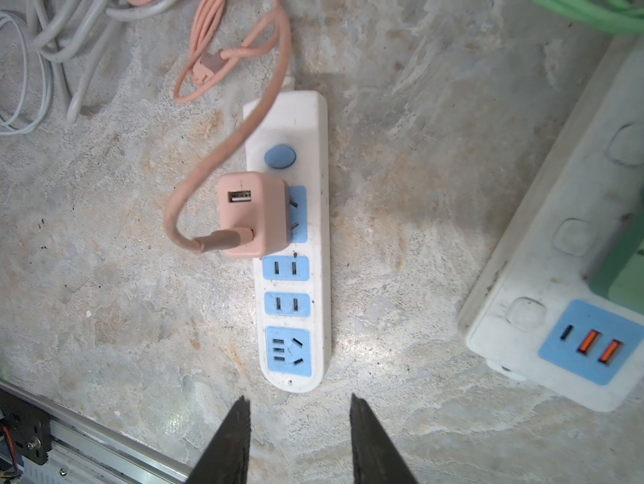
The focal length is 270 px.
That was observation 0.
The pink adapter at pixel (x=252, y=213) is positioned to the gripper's left.
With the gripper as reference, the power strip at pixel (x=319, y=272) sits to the right.
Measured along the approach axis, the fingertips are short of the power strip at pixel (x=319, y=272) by 9.6 cm.
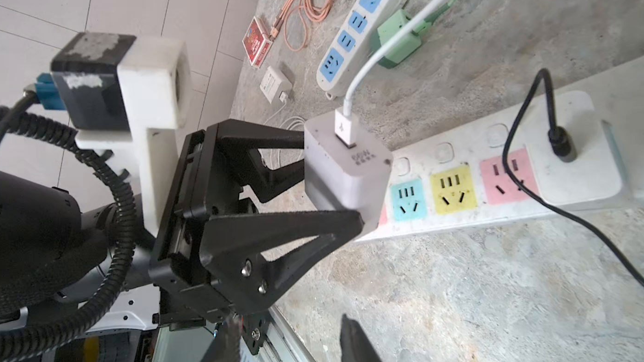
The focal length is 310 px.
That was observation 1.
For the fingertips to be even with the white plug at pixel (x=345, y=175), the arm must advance 7.3 cm.
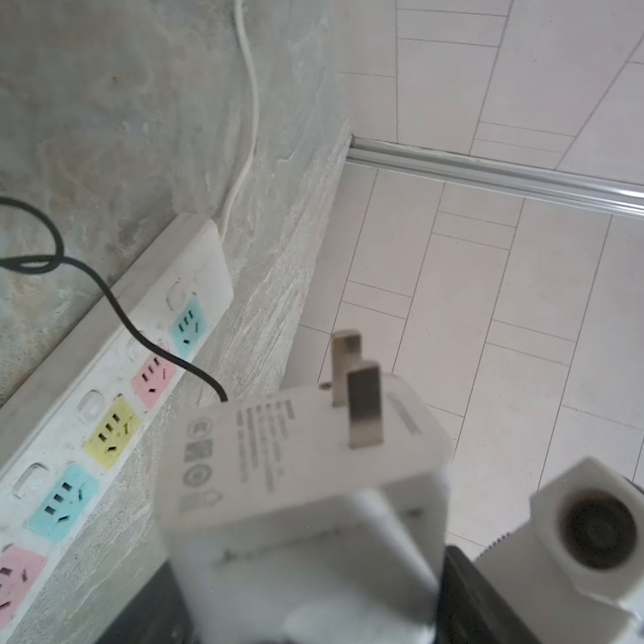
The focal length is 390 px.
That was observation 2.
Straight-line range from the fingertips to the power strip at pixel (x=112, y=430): 19.2 cm.
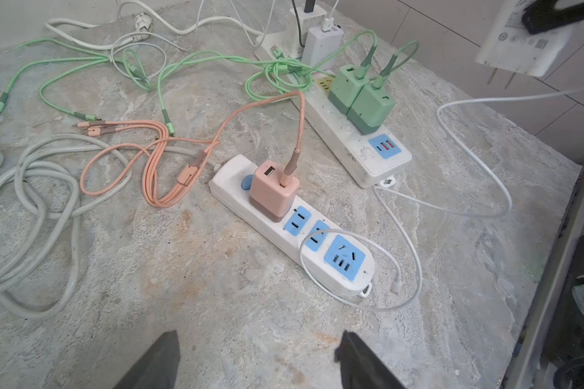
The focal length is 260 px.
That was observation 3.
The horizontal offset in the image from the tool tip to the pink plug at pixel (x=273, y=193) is 1.2 cm to the right.
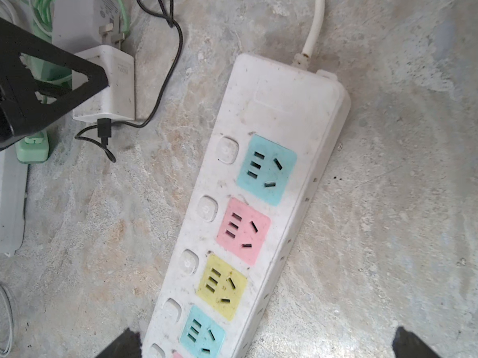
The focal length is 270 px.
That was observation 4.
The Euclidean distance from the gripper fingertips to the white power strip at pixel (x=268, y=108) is 12.9 cm.
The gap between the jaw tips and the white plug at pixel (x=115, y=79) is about 26.0 cm.
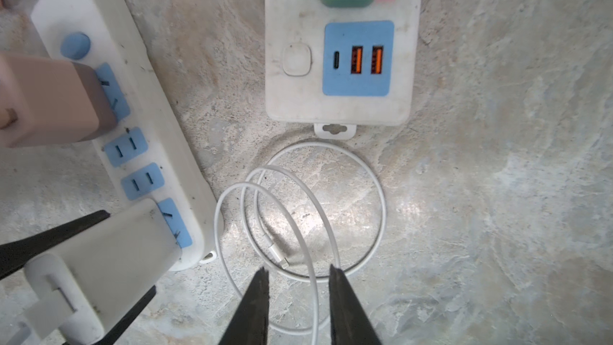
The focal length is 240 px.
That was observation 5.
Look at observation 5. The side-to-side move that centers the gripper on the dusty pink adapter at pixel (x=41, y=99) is 14.3 cm to the left.
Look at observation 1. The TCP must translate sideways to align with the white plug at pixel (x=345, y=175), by 2.6 cm to the right.
